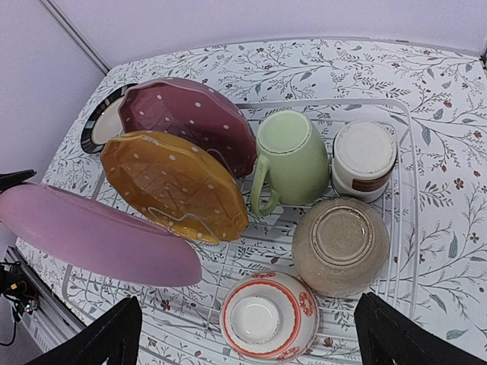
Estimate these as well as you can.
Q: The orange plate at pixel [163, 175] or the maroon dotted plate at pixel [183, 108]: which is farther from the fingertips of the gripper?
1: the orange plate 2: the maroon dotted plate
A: 2
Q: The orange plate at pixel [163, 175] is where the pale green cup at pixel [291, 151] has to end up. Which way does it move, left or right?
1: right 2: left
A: 2
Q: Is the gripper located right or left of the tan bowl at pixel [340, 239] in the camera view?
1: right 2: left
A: 2
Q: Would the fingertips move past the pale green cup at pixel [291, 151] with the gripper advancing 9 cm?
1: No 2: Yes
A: 1
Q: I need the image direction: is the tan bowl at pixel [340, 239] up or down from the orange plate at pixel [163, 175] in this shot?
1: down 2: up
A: 1
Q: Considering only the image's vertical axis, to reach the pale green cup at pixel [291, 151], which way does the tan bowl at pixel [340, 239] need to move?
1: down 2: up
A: 2
